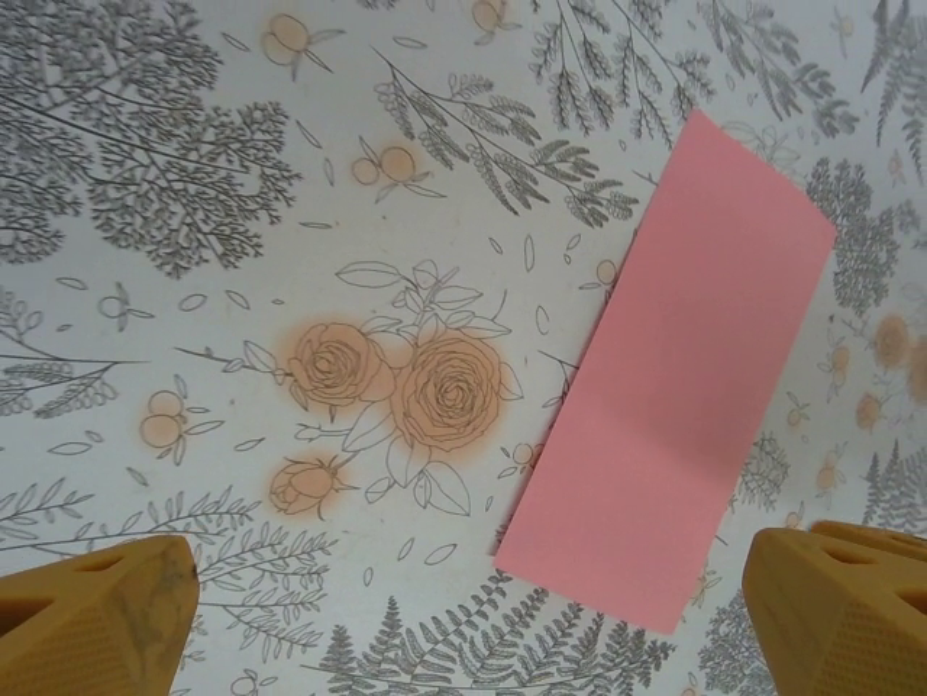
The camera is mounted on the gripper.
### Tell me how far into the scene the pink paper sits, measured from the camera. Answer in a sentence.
The depth at the pink paper is 233mm.

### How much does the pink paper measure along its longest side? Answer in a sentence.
The true length of the pink paper, not its pixel size, is 204mm.

